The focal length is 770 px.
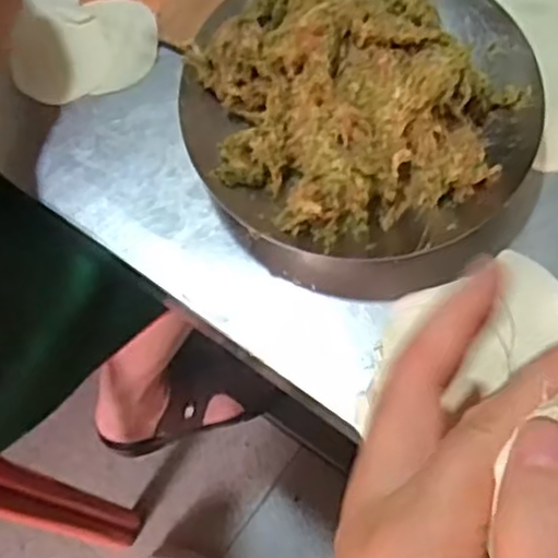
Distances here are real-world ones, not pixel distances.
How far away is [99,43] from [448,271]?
0.954 ft

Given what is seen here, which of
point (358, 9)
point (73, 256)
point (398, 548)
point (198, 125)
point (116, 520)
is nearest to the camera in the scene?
point (398, 548)

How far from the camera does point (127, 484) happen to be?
109.0cm

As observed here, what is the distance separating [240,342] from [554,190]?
0.227 meters

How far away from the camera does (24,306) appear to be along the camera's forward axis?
544 millimetres

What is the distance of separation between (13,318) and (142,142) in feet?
0.482

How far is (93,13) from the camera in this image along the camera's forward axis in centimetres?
55.9

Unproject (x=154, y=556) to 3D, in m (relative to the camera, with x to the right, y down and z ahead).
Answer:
(-0.162, 0.364, 1.043)

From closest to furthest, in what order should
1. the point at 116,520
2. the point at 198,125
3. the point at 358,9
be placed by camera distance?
the point at 358,9, the point at 198,125, the point at 116,520

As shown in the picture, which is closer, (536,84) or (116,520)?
(536,84)

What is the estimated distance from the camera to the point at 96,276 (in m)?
0.576

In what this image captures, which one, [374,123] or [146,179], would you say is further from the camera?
[146,179]

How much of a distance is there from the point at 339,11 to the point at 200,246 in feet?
0.557

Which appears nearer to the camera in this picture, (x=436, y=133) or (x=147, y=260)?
(x=436, y=133)

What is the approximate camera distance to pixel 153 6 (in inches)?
21.92

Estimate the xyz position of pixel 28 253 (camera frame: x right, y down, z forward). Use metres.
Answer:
(-0.169, -0.017, 0.542)

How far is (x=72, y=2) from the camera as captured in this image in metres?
0.563

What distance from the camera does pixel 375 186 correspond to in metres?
0.460

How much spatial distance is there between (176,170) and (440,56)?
19.3 cm

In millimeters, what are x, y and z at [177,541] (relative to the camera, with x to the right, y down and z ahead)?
(-134, 349, 1056)

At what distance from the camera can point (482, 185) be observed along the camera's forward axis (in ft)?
1.533

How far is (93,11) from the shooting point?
560 mm

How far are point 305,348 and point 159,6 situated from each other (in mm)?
268
